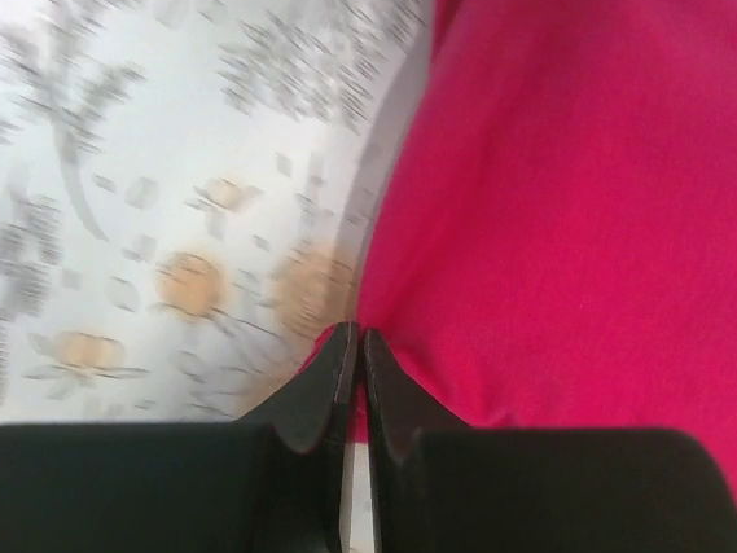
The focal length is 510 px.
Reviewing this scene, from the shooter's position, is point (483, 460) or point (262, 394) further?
point (262, 394)

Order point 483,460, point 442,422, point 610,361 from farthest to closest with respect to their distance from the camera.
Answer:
point 610,361 > point 442,422 > point 483,460

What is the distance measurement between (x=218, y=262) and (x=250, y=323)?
0.02 m

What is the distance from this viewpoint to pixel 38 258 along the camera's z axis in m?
0.15

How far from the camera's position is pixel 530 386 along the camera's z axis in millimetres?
165

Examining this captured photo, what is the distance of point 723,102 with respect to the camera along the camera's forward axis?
17.5 centimetres

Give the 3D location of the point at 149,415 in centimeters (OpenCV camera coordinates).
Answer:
(-6.7, 4.3, 15.5)

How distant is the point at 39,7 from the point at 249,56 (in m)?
0.06

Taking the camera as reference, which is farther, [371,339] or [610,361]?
[610,361]

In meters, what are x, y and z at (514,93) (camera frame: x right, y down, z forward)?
(0.046, -0.058, 0.161)

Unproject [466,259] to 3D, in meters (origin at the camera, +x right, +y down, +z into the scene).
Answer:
(0.031, -0.005, 0.160)

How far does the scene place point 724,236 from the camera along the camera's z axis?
0.18m

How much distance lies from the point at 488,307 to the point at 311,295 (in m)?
0.06

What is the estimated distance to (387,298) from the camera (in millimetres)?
153

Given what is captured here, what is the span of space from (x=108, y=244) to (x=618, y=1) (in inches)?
6.93

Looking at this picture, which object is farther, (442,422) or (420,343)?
(420,343)

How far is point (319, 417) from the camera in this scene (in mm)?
81

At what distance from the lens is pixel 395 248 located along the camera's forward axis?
149 mm

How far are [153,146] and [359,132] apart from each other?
2.46 inches

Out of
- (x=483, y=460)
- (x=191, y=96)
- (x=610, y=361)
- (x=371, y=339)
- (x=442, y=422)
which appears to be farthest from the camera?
(x=610, y=361)

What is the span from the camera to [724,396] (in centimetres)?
18.4

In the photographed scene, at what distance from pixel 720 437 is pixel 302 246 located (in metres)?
0.17

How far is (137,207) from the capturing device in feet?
0.49
